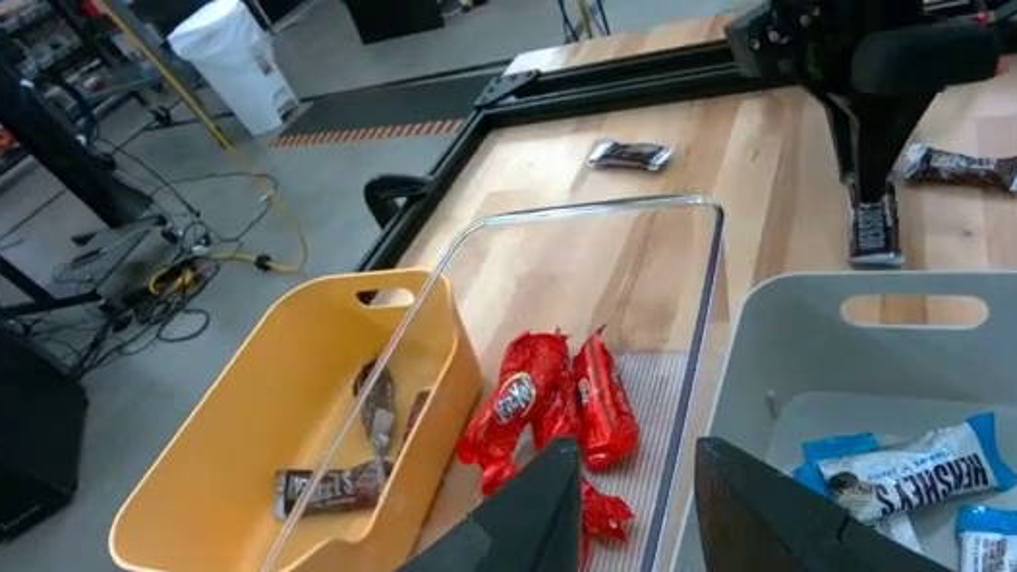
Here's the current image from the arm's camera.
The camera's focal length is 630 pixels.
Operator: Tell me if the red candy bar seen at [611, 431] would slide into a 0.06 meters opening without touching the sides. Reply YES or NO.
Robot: YES
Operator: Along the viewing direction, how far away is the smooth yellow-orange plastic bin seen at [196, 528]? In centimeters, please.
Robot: About 35.6 centimeters.
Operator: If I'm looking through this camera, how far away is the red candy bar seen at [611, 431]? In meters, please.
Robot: The camera is 0.335 meters from the red candy bar seen at [611, 431].
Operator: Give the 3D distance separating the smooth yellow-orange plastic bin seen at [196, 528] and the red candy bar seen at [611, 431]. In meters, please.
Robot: My estimate is 0.245 meters.
